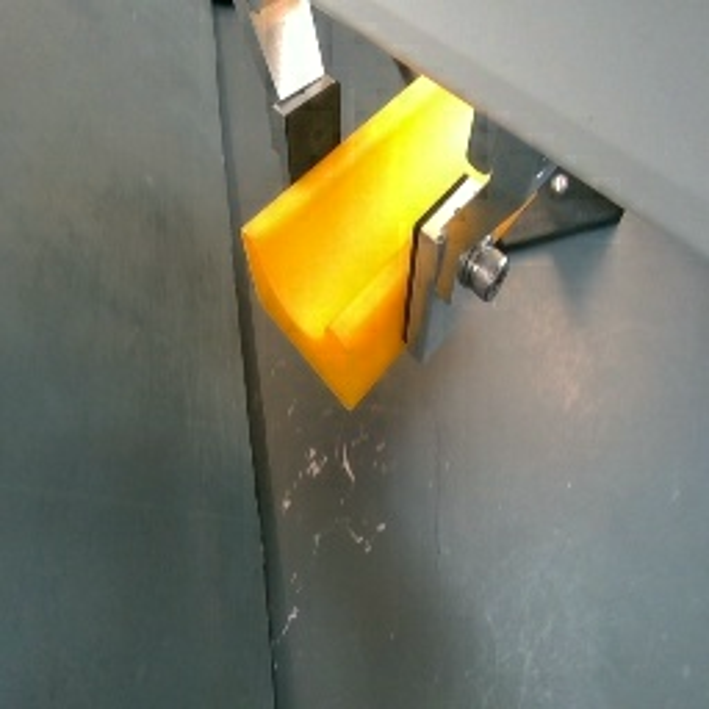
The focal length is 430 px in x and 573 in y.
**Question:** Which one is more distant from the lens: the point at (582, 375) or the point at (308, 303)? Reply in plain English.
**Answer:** That would be the point at (582, 375).

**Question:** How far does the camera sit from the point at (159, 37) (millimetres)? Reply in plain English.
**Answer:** The depth is 291 millimetres.

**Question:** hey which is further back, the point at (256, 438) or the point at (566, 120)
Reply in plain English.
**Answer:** The point at (256, 438), it's more distant.

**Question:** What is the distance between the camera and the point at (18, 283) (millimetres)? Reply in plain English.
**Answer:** The depth is 145 millimetres.

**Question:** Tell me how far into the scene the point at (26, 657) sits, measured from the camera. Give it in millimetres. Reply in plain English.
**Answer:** About 105 millimetres from the camera.

